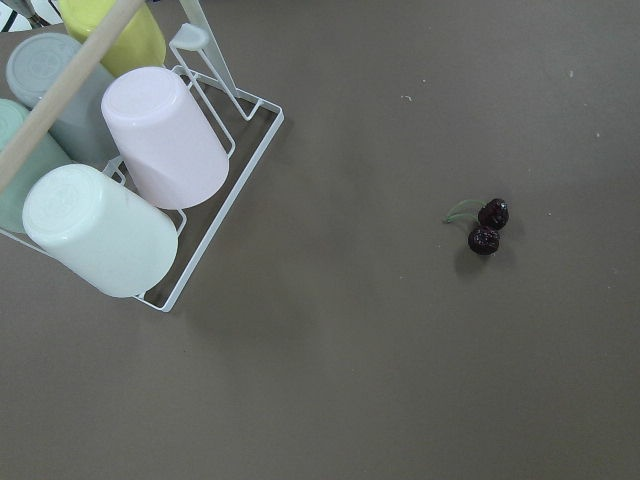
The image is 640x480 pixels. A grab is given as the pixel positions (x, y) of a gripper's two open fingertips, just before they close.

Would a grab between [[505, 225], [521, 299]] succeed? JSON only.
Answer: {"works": false, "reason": "finger_hits_object"}

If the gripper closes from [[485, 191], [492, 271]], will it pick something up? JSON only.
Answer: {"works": true}

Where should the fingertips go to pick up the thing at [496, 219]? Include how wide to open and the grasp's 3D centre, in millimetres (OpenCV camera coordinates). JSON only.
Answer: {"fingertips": [[461, 221], [511, 240]], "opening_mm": 46, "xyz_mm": [146, -11, 410]}

